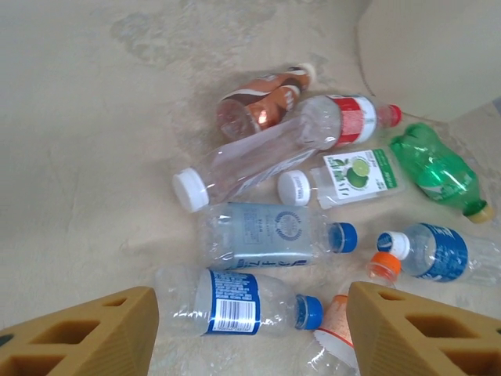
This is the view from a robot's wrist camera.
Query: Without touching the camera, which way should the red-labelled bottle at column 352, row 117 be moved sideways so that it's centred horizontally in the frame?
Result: left
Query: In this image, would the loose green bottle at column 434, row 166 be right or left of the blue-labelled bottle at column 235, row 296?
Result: right
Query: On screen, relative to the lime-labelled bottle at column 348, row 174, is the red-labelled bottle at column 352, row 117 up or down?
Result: up
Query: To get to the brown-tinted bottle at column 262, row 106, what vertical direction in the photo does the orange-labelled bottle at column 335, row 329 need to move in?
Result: up
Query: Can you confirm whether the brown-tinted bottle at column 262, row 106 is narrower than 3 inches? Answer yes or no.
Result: yes
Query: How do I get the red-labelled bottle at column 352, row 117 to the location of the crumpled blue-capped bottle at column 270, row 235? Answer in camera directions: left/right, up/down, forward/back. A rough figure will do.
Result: left 4 inches, down 5 inches, back 3 inches
